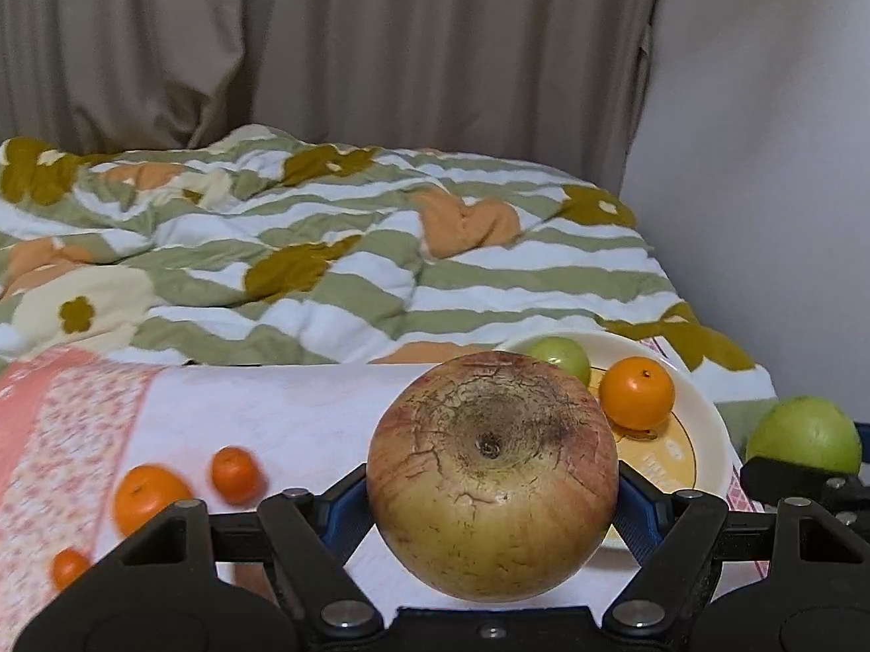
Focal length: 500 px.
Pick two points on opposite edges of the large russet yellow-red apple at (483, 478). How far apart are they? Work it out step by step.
True span ≈ 6.2 cm
Opposite edges: (368, 495), (616, 460)
Apparent span = √((616 - 368)² + (495 - 460)²) = 250 px
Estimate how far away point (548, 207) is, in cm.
103.3
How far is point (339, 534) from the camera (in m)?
0.109
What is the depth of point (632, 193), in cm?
130.7
